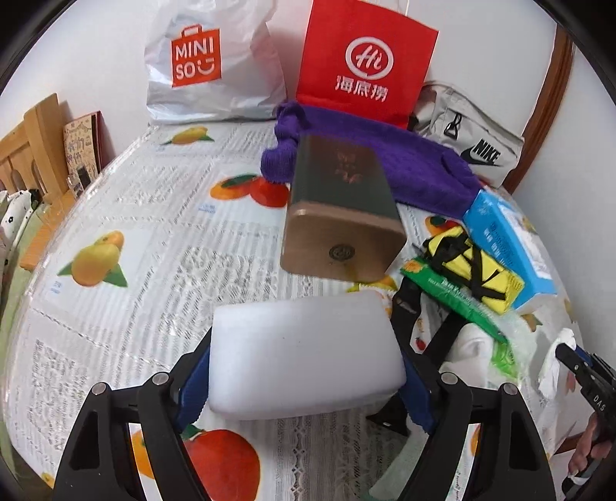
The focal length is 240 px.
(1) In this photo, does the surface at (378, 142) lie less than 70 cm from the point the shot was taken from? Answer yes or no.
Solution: yes
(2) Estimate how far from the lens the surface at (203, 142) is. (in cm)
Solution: around 28.2 cm
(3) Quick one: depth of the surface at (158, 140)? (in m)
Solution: around 0.281 m
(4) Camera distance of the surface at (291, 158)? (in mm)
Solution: around 221 mm
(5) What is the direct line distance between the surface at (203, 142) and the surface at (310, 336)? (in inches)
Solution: around 12.4 in
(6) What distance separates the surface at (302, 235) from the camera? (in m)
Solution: around 0.149 m
